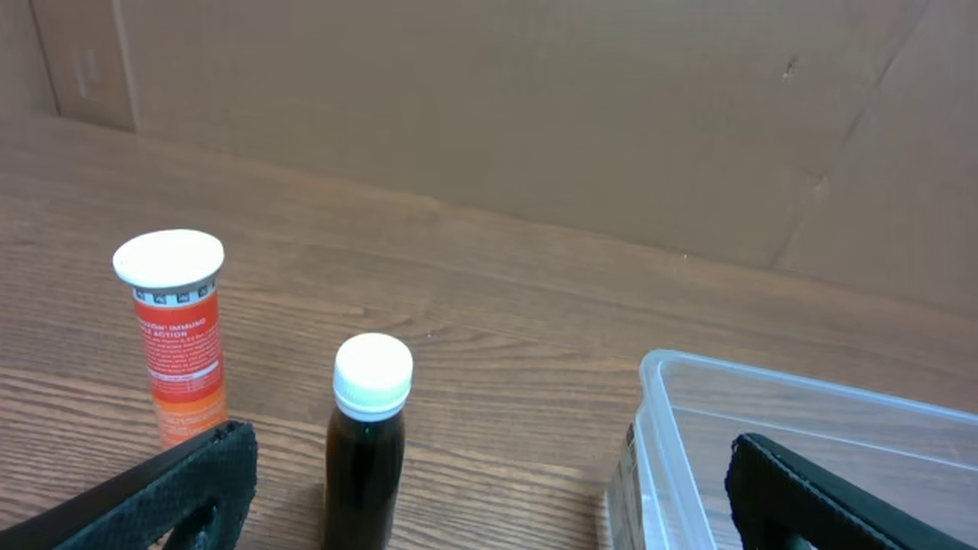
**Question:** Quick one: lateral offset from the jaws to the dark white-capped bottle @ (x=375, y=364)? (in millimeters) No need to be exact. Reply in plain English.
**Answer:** It's 43 millimetres left.

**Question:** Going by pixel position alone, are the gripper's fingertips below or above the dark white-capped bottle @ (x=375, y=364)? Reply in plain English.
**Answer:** In the shot, the gripper's fingertips are below the dark white-capped bottle @ (x=375, y=364).

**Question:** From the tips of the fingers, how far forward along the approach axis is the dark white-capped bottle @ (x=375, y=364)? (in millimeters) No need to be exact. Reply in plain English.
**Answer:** 82 millimetres forward.

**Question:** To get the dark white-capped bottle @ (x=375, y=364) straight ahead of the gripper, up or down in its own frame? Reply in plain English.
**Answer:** You'd move down.

